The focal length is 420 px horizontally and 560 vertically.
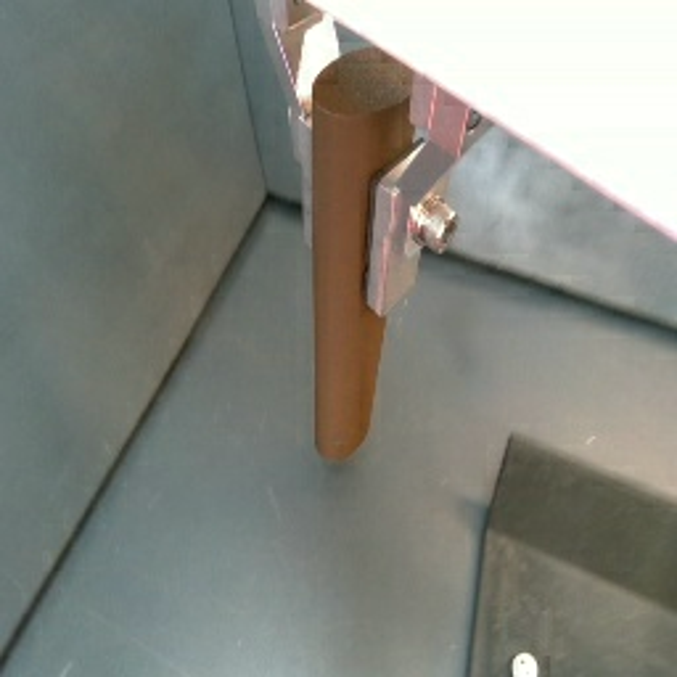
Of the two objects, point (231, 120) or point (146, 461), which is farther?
point (231, 120)

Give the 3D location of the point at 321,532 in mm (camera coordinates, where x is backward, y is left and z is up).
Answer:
(-227, 5, -79)

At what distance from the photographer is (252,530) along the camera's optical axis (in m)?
0.23

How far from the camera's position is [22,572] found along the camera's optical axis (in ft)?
0.67

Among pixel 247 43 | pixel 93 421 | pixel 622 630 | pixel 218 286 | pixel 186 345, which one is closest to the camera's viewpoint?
pixel 622 630

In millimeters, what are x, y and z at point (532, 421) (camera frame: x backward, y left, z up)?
(-257, -126, -38)

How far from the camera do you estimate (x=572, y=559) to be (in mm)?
210

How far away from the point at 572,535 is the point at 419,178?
177 millimetres

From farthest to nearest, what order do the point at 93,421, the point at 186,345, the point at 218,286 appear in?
the point at 218,286 → the point at 186,345 → the point at 93,421

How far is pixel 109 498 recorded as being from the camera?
236 millimetres

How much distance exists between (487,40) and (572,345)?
260 millimetres

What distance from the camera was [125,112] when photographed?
0.27 metres

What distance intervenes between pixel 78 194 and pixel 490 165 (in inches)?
10.76

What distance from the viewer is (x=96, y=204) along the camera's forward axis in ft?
0.81

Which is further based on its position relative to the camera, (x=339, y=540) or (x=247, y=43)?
(x=247, y=43)

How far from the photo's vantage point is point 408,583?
0.21 metres

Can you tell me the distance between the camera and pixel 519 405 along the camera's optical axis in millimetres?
262

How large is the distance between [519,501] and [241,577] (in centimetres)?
14.8

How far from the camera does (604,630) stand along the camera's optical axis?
0.20m

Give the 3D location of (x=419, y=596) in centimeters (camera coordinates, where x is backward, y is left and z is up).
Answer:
(-21.2, -4.6, -9.9)

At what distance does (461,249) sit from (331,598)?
0.677 ft

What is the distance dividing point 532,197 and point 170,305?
0.849 feet

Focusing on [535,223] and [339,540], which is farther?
[535,223]
